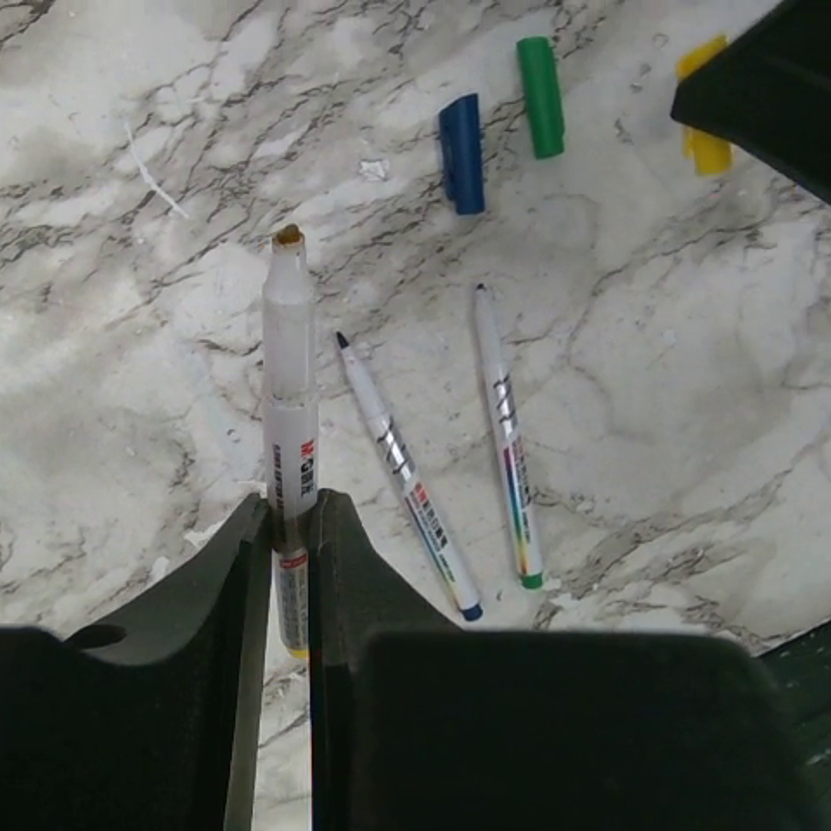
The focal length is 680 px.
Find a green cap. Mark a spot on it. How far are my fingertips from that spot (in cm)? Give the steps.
Where the fingertips would meet: pixel (293, 509), depth ≈ 14.9 cm
Green cap: pixel (534, 51), depth ≈ 24.3 cm
Ahead = object depth - fingertip depth = 24.3 - 14.9 = 9.4 cm
Right of the fingertips ≈ 8.2 cm
Down from the fingertips ≈ -15.3 cm
Straight-line distance = √(ahead² + right² + down²) = √(9.4² + 8.2² + (-15.3)²) = 19.7 cm
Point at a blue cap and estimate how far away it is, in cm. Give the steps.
Location: (461, 128)
Edges: (457, 98), (466, 214)
Span in pixels = √((466 - 457)² + (214 - 98)²) = 116 px
Actual span ≈ 4.1 cm
Distance = focal length · actual span / span in pixels = 680 · 4.1 / 116 = 24.0 cm
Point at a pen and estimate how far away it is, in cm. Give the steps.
Location: (426, 515)
Edges: (338, 335), (475, 618)
Span in pixels = √((475 - 338)² + (618 - 335)²) = 314 px
Actual span ≈ 13.2 cm
Distance = focal length · actual span / span in pixels = 680 · 13.2 / 314 = 28.6 cm
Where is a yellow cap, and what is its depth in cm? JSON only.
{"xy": [710, 151], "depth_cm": 22.5}
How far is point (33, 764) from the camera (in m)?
0.035
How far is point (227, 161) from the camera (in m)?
0.249
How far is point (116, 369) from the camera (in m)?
0.259
